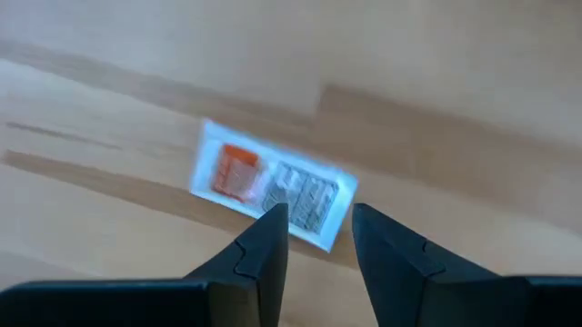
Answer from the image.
The fingertips would draw even with the white packet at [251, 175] after a forward move of 1 centimetre.
For the fingers to line up with the white packet, the hand should shift 3 centimetres left.
In image space, the end effector points at the white packet after moving up.
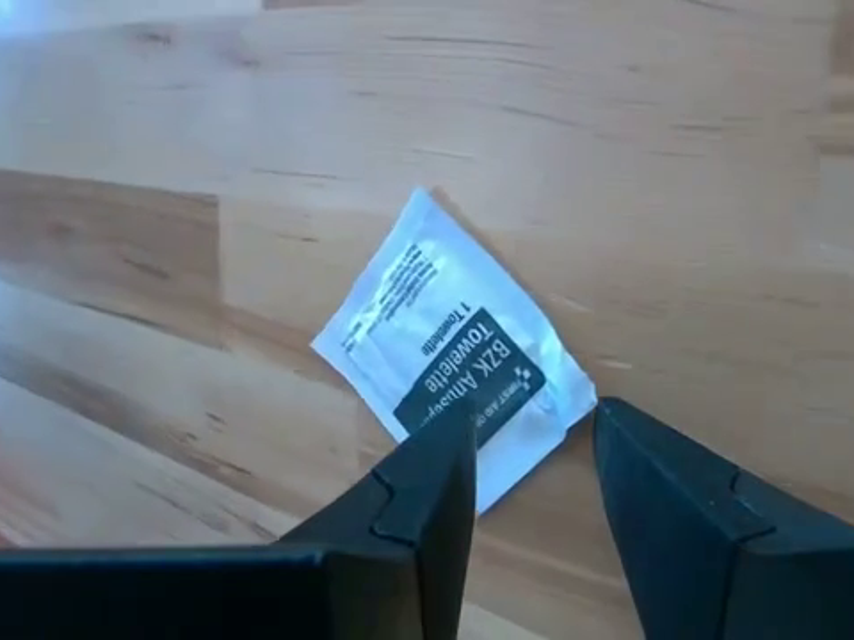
For the fingers to line up with the white packet, the hand should shift 2 centimetres left.
In image space, the end effector points at the white packet after moving up.
